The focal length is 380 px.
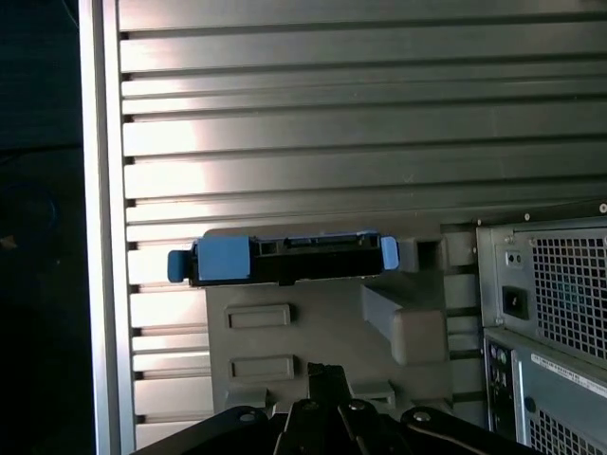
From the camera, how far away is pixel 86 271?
3.658ft

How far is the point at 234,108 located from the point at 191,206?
0.327 ft

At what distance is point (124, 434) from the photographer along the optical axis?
33.7cm

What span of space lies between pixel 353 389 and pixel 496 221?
18.7 cm

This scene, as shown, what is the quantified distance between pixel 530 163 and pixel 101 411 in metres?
0.461

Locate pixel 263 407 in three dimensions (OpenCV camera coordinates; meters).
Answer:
(-0.034, 0.146, 0.312)

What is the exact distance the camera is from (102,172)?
34.5 cm

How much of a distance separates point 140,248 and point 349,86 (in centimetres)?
24.6

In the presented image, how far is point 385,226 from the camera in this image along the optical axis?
344 mm

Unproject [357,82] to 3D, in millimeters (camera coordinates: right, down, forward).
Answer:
(50, -141, 352)

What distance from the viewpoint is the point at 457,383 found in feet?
1.135

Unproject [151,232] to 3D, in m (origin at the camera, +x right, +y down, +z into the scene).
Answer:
(-0.141, 0.000, 0.344)

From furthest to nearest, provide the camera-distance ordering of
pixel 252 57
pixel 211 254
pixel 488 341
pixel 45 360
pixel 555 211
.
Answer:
pixel 45 360 > pixel 252 57 > pixel 488 341 > pixel 555 211 > pixel 211 254

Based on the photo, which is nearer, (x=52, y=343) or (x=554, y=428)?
(x=554, y=428)

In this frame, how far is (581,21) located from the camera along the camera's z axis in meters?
0.359

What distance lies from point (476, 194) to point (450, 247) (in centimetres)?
5.7

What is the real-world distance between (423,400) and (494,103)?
0.287 m

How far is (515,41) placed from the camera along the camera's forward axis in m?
0.357

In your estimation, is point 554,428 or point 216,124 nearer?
point 554,428

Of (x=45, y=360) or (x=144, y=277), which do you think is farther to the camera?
(x=45, y=360)

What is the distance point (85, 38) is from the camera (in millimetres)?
346

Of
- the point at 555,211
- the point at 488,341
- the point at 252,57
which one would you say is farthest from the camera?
the point at 252,57

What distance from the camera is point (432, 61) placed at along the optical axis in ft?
1.164
